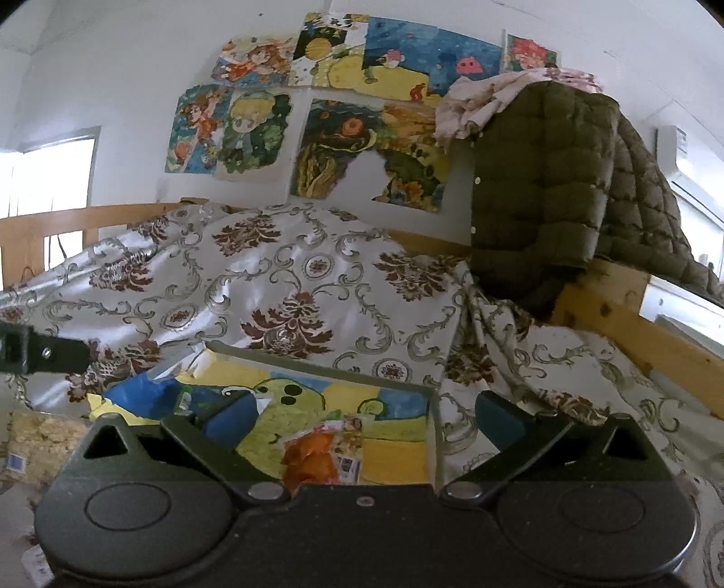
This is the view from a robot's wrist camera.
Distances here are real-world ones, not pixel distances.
Pixel <203, 153> lies at a distance from pixel <208, 59> of about 427 millimetres.
Checking pixel <529, 428> against pixel <364, 109>, the farther from the camera turns out to be pixel <364, 109>.
Measured from the camera, pixel <465, 73> is 974 millimetres away.
Pixel <208, 59> appears at a camera distance of 966 millimetres.
Pixel <203, 153> sits 1087 millimetres from the camera.
The camera is separated from pixel <154, 93> by 1004 millimetres.
Pixel <492, 242> appears at a camera distance of 823 millimetres.
In the real scene, pixel <465, 73> and pixel <492, 242> are separated by 712 millimetres, point to point.
